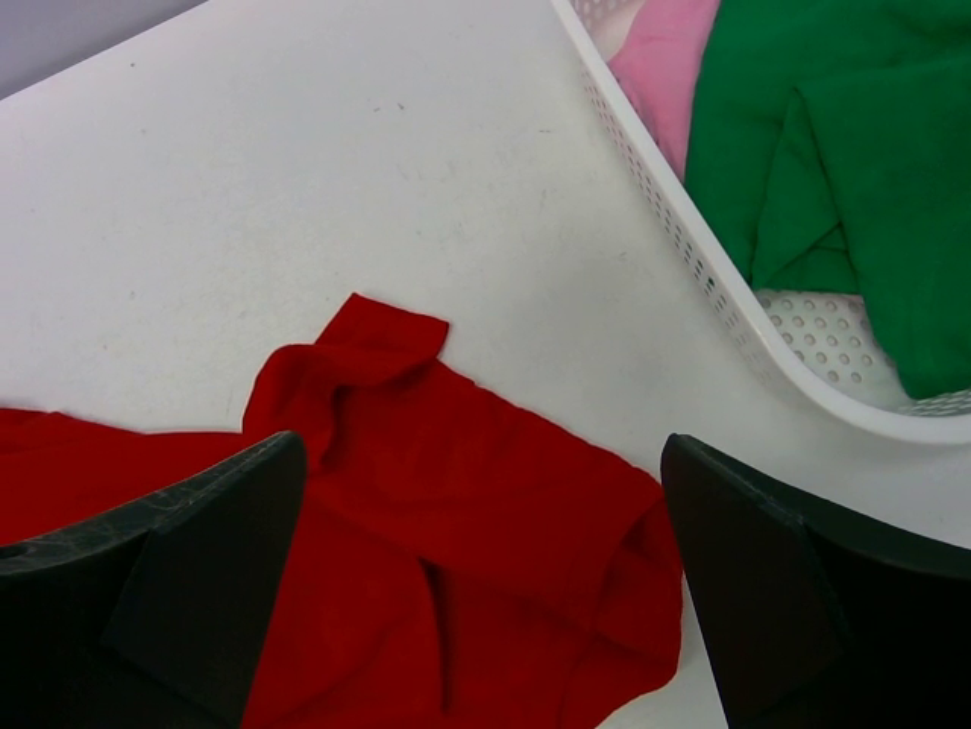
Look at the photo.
1. Figure out the distance from the fingertips to the red cloth at pixel 483,573. I need it in centimetres.
17.8 cm
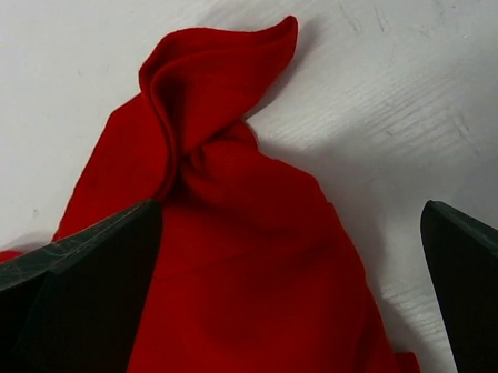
2. Figure out the distance from the fingertips to the red cloth at pixel 262,324. I need it in centimetres.
5.7 cm
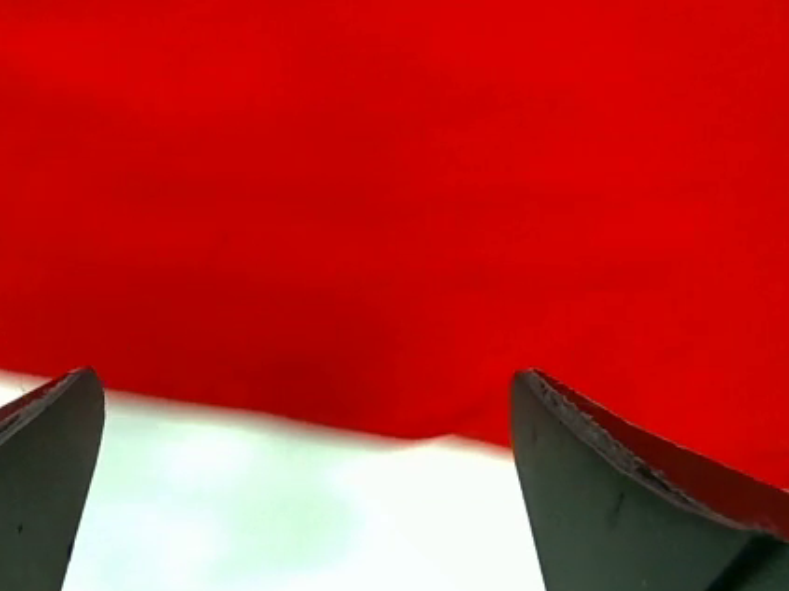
3. Figure out the distance from the fingertips to the red cloth at pixel 321,133. I need it in centimetres.
10.1 cm
